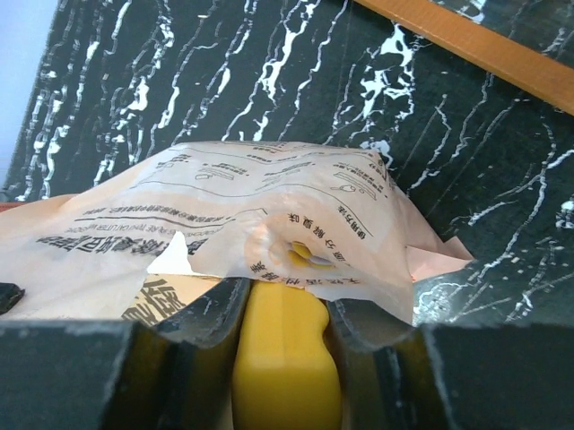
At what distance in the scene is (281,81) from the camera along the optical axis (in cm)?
33.4

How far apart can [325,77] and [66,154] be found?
1.351 feet

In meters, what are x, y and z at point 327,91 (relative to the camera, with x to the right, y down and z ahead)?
(0.033, -0.113, 0.312)

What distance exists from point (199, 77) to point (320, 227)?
309mm

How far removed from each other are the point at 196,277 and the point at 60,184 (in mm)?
518

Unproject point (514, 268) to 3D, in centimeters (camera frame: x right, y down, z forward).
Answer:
(16.0, 3.5, 24.8)

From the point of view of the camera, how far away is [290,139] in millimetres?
332

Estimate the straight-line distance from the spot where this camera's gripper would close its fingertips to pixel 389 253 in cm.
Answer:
5.0

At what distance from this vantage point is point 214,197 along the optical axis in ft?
0.60

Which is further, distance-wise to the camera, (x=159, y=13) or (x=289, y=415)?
(x=159, y=13)

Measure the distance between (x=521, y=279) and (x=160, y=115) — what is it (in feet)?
1.30

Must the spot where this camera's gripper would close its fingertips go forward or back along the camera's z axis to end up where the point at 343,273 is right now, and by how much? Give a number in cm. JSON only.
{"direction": "back", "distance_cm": 2.2}

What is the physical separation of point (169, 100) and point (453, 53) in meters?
0.30

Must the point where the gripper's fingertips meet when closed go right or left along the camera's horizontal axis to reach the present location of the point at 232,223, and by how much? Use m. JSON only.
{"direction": "left", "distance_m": 0.022}

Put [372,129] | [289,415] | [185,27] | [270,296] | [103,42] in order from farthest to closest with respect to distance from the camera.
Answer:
[103,42] → [185,27] → [372,129] → [270,296] → [289,415]

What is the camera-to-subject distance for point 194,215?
0.550ft

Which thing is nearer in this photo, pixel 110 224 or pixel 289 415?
pixel 289 415

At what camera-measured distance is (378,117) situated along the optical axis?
29.1 centimetres

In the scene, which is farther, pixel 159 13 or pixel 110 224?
pixel 159 13

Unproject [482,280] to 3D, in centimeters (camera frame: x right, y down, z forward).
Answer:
(14.2, 4.6, 25.8)

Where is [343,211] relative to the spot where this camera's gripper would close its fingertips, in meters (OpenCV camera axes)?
(0.026, -0.022, 0.007)

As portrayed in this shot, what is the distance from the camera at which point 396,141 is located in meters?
0.28

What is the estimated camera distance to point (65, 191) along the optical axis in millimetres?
516

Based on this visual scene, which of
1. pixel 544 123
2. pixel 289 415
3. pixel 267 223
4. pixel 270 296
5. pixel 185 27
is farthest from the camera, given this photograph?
pixel 185 27

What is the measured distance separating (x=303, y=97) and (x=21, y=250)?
0.24 metres

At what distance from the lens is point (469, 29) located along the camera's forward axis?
0.774 ft

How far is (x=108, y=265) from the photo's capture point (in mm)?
147
